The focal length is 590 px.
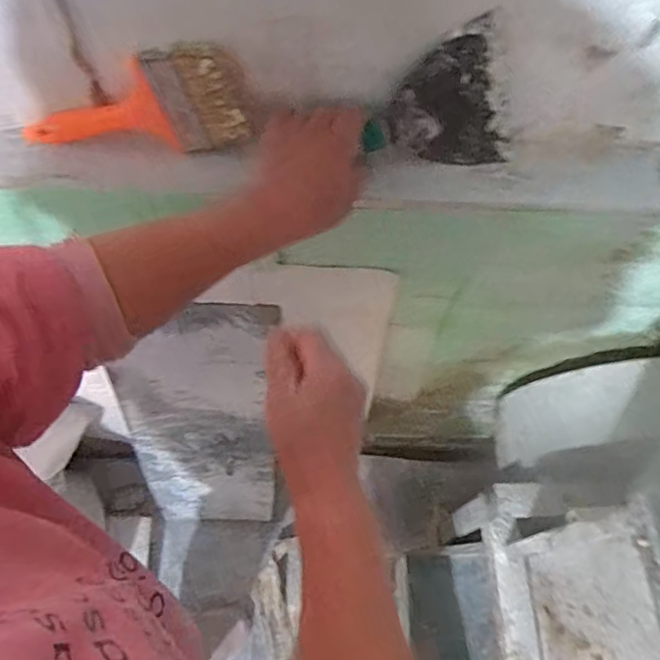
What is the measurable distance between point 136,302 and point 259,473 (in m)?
0.71

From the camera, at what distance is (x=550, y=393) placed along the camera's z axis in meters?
0.84

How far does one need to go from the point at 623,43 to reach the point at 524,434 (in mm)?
579

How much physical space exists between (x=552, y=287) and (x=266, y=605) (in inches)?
37.92

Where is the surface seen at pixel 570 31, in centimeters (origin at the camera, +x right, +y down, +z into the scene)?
(18.2, -22.6, 43.7)

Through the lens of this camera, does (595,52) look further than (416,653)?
No

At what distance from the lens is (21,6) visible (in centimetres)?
41.3

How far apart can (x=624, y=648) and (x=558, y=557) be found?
149 mm

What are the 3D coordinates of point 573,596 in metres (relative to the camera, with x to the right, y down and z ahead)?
(0.287, 0.314, 0.711)

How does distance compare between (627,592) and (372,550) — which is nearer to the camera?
(372,550)

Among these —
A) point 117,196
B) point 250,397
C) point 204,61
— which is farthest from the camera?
point 250,397

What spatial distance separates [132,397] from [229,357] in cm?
17.7

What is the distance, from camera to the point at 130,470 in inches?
53.12

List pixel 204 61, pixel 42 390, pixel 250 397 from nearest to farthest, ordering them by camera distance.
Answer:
pixel 42 390, pixel 204 61, pixel 250 397

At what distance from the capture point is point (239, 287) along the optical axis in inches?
25.91

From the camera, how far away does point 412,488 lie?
1.40 metres

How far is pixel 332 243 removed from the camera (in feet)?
1.88

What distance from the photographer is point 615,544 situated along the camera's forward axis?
626mm

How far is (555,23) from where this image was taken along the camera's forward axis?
43.1cm

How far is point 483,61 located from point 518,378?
22.17 inches

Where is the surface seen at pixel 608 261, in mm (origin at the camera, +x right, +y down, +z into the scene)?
(285, -71, 603)

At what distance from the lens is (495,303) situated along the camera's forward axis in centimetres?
65.5

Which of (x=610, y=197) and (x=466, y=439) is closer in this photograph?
(x=610, y=197)
